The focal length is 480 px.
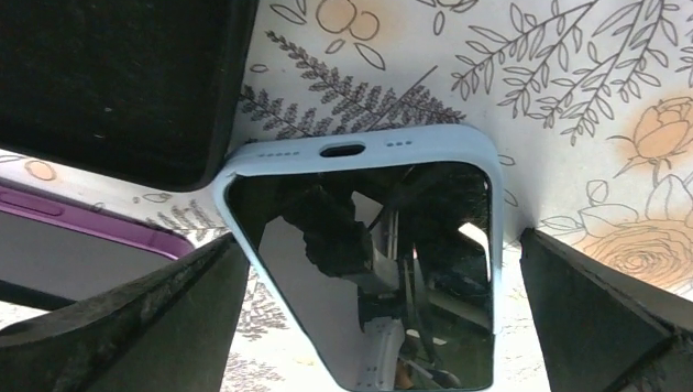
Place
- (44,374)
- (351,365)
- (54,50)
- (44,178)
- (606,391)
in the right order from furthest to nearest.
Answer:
(351,365), (44,178), (54,50), (606,391), (44,374)

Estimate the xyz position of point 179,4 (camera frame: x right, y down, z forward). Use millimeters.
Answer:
(-33, -38, 97)

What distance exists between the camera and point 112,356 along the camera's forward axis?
8.1cm

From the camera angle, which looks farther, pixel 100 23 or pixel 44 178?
pixel 44 178

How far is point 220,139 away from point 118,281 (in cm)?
9.0

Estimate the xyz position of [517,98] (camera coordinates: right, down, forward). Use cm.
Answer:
(4.0, -2.3, 10.8)

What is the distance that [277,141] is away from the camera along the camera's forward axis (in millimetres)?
126

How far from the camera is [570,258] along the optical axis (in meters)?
0.111

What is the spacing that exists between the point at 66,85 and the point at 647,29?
0.427 ft

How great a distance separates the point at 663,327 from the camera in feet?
0.233

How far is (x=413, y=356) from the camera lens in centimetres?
18.0

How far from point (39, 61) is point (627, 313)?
133mm

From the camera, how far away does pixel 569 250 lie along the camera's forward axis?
11.8 centimetres

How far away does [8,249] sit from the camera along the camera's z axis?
0.560ft

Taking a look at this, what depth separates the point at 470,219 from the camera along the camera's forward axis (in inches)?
4.99

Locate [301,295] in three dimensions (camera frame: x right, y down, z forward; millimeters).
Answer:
(-14, 33, 159)

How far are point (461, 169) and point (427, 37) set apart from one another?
3.3 cm

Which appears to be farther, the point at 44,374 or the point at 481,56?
the point at 481,56

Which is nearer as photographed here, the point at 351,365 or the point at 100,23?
the point at 100,23

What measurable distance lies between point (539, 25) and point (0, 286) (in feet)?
0.683

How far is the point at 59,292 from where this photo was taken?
192 mm

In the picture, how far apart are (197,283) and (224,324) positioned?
2.4 cm

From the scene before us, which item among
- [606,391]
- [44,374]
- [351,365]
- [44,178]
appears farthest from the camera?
[351,365]
